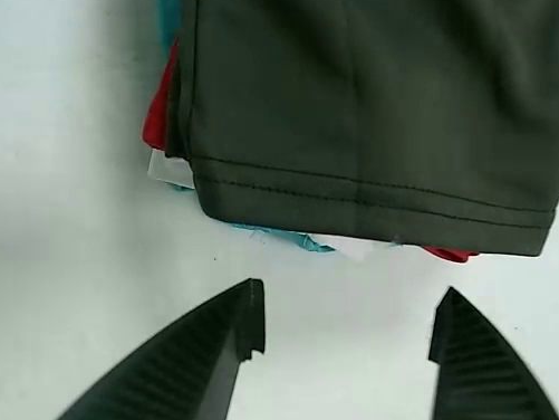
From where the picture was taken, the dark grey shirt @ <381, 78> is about 5.9 in away.
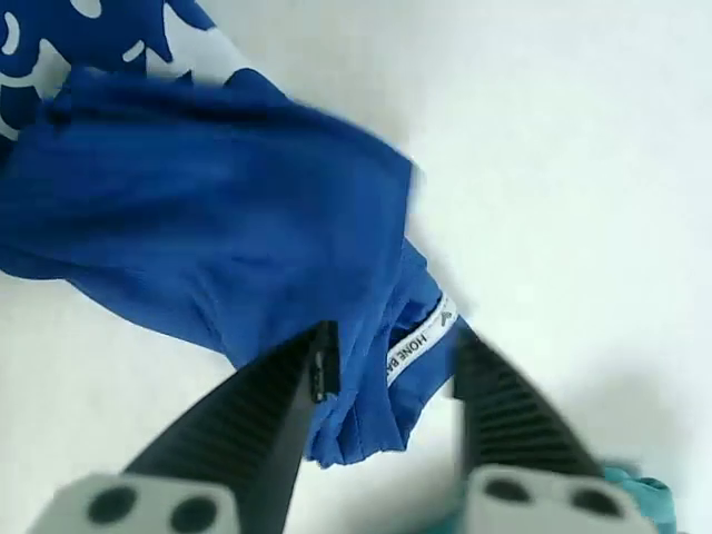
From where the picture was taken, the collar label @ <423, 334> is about 7.5 in away.
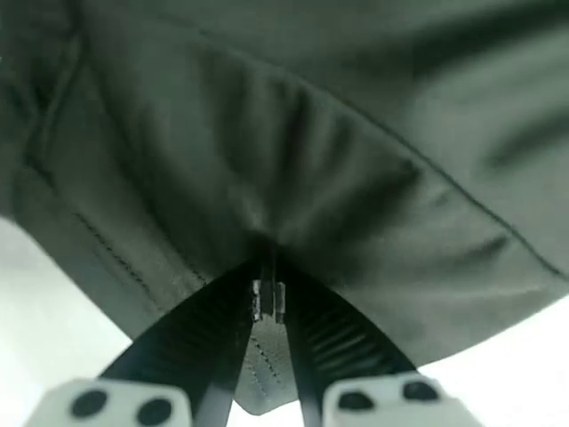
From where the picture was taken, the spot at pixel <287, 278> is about 4.7 in away.
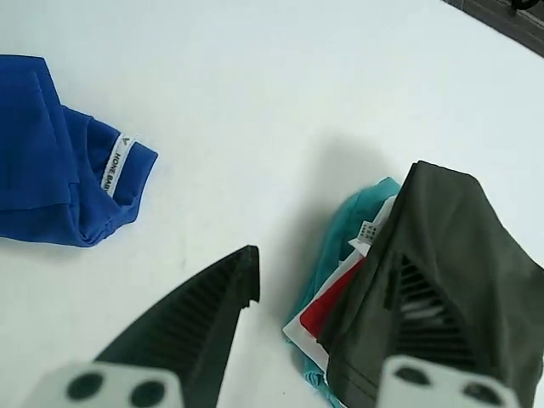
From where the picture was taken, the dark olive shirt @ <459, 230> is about 9.6 in away.
